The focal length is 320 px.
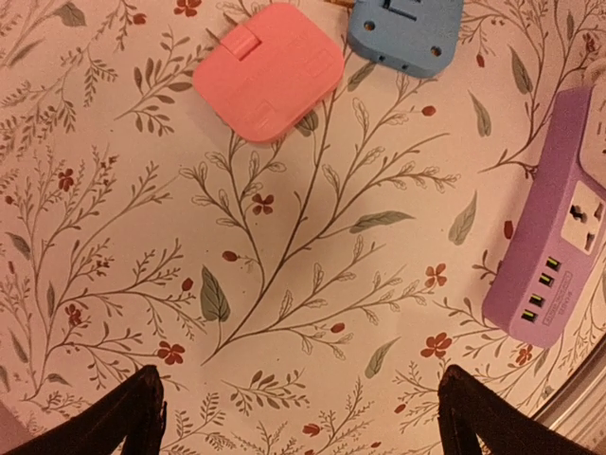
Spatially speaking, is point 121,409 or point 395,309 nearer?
point 121,409

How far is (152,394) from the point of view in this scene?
0.09 meters

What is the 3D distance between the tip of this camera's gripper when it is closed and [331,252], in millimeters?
86

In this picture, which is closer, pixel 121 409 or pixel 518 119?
pixel 121 409

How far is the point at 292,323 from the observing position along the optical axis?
17.4 cm

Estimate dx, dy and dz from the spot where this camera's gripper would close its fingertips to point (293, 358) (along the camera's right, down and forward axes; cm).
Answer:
(-0.5, 2.7, 8.5)

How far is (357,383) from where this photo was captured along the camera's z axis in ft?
0.59

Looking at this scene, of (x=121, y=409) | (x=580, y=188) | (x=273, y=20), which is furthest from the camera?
(x=580, y=188)

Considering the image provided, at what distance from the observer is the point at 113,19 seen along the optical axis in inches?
5.90

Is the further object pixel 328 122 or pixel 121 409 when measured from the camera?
pixel 328 122

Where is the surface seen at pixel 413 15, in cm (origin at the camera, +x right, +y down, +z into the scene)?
(5.8, -10.5, 13.5)

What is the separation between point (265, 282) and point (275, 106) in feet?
0.30

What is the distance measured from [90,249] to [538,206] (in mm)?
268

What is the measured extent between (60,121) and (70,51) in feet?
0.15

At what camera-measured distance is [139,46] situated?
153mm

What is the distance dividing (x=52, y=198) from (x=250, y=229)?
0.443ft

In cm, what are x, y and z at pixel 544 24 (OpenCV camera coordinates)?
(16.5, -13.3, 14.6)

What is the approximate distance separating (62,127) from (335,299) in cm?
19.8

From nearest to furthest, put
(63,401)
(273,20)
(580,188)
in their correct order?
(273,20) → (580,188) → (63,401)

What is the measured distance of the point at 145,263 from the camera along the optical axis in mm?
170

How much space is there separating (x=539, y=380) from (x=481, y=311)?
99 millimetres

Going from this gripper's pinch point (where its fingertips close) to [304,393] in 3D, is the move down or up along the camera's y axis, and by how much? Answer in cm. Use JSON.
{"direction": "down", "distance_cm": 5.3}

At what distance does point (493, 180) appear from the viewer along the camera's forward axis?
0.530ft

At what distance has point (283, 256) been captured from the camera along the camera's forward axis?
16.9cm

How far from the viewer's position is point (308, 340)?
175mm

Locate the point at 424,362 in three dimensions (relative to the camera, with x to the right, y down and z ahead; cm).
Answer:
(7.7, 8.7, 17.7)

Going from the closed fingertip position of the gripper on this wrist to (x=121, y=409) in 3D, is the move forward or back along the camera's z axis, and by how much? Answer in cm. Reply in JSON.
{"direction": "back", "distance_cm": 2.6}
